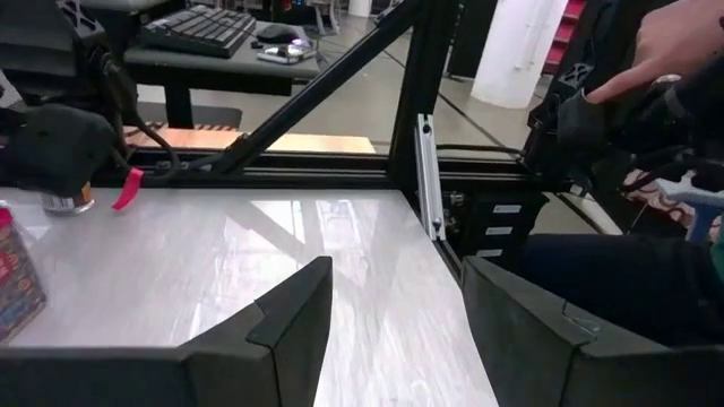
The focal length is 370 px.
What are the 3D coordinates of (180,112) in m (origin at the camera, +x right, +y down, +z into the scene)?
(-0.592, -0.303, 1.167)

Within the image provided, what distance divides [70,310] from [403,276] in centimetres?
26.5

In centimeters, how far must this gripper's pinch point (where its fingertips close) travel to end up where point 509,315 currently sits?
3.9

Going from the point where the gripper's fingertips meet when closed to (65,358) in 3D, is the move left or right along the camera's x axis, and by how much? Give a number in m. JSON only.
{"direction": "left", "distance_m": 0.039}

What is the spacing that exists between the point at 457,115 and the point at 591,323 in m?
3.48

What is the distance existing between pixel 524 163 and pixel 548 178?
44 millimetres

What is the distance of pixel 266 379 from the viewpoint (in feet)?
0.18

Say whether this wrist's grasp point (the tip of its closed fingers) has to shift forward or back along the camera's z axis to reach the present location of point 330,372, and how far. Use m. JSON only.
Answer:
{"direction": "forward", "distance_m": 0.144}

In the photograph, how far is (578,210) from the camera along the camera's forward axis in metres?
2.30

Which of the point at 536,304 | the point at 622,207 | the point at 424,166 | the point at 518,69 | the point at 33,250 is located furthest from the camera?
the point at 518,69

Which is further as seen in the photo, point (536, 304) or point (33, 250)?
point (33, 250)

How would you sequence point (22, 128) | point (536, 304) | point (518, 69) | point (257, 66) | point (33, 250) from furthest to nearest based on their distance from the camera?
point (518, 69) → point (257, 66) → point (33, 250) → point (22, 128) → point (536, 304)

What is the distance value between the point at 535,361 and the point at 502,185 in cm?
49.7

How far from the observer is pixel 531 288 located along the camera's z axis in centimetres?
8.2

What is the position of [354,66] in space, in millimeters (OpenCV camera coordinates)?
(-11, -150, 388)

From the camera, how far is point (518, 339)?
7.4 centimetres

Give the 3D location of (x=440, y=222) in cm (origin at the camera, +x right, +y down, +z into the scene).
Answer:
(8.5, 1.7, 41.5)

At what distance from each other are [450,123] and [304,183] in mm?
2887

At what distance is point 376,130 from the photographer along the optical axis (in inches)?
103.43

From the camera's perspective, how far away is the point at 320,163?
0.49 m

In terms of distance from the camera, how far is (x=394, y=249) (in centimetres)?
38.2

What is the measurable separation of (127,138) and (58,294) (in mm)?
250

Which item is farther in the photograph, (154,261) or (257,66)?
(257,66)

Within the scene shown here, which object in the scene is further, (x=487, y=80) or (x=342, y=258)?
(x=487, y=80)

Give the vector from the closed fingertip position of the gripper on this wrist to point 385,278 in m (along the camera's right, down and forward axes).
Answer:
(0.009, 0.048, 0.234)

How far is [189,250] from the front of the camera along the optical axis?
335 millimetres

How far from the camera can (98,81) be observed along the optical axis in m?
0.34
